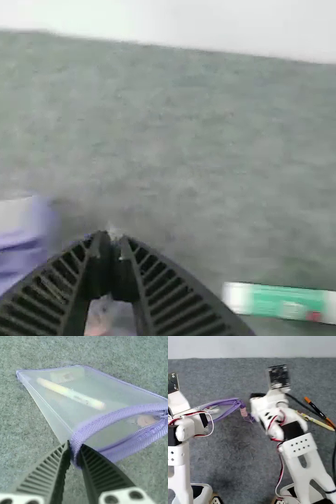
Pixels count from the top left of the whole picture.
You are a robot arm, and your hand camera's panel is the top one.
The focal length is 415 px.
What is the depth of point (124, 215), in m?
0.332
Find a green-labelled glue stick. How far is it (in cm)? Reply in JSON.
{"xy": [296, 303], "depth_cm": 26.2}
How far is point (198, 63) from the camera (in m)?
0.420
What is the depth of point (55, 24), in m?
0.468
